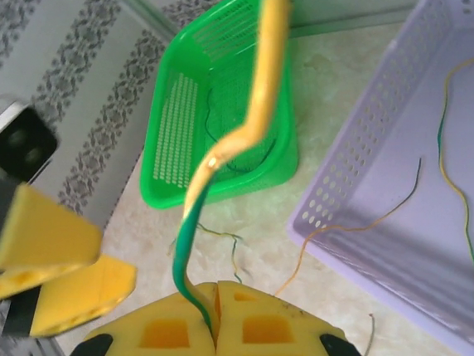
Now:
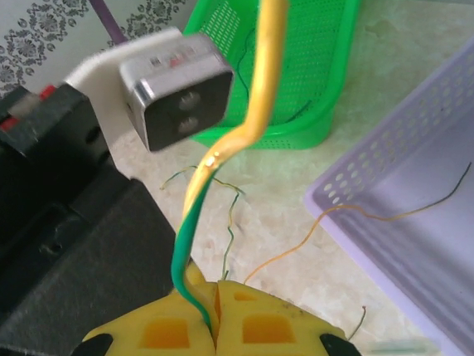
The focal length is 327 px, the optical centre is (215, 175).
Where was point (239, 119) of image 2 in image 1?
[219, 172]
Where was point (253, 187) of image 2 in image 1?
[247, 230]
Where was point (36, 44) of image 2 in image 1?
hidden
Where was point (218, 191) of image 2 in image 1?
[218, 242]
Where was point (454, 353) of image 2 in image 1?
[445, 335]
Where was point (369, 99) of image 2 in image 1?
[323, 124]
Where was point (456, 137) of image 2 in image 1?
[403, 138]
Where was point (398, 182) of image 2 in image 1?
[368, 191]
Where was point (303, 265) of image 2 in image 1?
[310, 290]
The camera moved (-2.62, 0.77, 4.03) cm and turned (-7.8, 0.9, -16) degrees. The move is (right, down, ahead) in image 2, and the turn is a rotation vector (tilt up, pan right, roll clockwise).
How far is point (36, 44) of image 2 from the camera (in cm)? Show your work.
Same point in image 1: hidden, so can't triangulate
Depth by eye ≈ 58.2 cm
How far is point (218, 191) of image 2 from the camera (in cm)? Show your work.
Same point in image 1: (218, 242)
Lens distortion: small
Without the rotation = (218, 242) rotated by (7.8, -0.9, 16) degrees = (201, 195)
Parallax in x = 201 - 218 = -17 px
Pixels from centre = 201 - 215 = -14 px
Depth = (focal length · move right - pixels from centre · move ahead) / parallax = (327 · (-2.62) - (-14) · 4.03) / (-17) = (-856.74 - (-56.42)) / (-17) = -800.32 / (-17) = 47.1 cm
